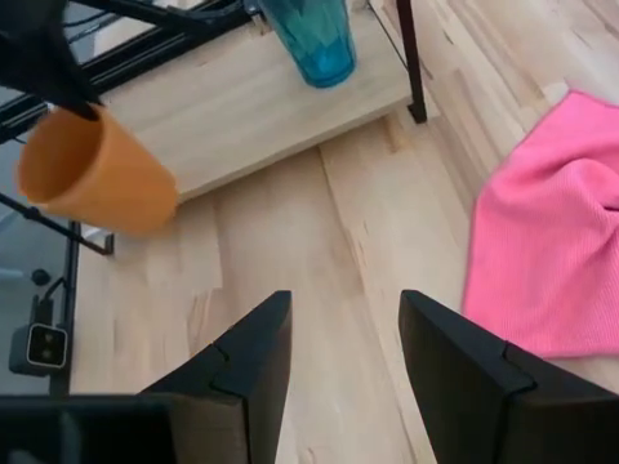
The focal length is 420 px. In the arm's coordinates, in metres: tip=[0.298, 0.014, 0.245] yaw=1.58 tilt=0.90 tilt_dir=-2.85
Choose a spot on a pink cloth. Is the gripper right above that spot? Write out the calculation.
Pink cloth: at (597, 272)
Going straight down, the gripper lands at: (436, 408)
Gap right in the picture ≈ 0.131 m
Gap up in the picture ≈ 0.088 m
Picture right, in the arm's axes = (cos(yaw), sin(yaw)) = (cos(1.58), sin(1.58)) = (-0.009, 1.000)
Picture up, in the arm's axes = (-sin(yaw), cos(yaw)) = (-1.000, -0.009)
Move = gap right × picture right + gap up × picture up = 0.131 × (-0.009, 1.000) + 0.088 × (-1.000, -0.009) = (-0.089, 0.130) m
New position = tip + move = (0.298, 0.014) + (-0.089, 0.130) = (0.209, 0.144) m
Distance to move = √((-0.089)² + 0.130²) = 0.158 m
Lined up (within 0.02 m)? 0.158 ≥ 0.02, so no
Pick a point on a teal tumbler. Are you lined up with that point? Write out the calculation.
Teal tumbler: at (308, 21)
Going straight down, the gripper lands at: (436, 408)
Gap right in the picture ≈ -0.060 m
Gap up in the picture ≈ 0.320 m
Picture right, in the arm's axes = (cos(yaw), sin(yaw)) = (cos(1.58), sin(1.58)) = (-0.009, 1.000)
Picture up, in the arm's axes = (-sin(yaw), cos(yaw)) = (-1.000, -0.009)
Move = gap right × picture right + gap up × picture up = -0.060 × (-0.009, 1.000) + 0.320 × (-1.000, -0.009) = (-0.319, -0.063) m
New position = tip + move = (0.298, 0.014) + (-0.319, -0.063) = (-0.021, -0.049) m
Distance to move = √((-0.319)² + (-0.063)²) = 0.325 m
Lined up (within 0.02 m)? 0.325 ≥ 0.02, so no
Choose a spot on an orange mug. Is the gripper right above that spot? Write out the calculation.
Orange mug: at (93, 179)
Going straight down, the gripper lands at: (436, 408)
Gap right in the picture ≈ -0.193 m
Gap up in the picture ≈ 0.132 m
Picture right, in the arm's axes = (cos(yaw), sin(yaw)) = (cos(1.58), sin(1.58)) = (-0.009, 1.000)
Picture up, in the arm's axes = (-sin(yaw), cos(yaw)) = (-1.000, -0.009)
Move = gap right × picture right + gap up × picture up = -0.193 × (-0.009, 1.000) + 0.132 × (-1.000, -0.009) = (-0.130, -0.194) m
New position = tip + move = (0.298, 0.014) + (-0.130, -0.194) = (0.168, -0.180) m
Distance to move = √((-0.130)² + (-0.194)²) = 0.234 m
Lined up (within 0.02 m)? 0.234 ≥ 0.02, so no
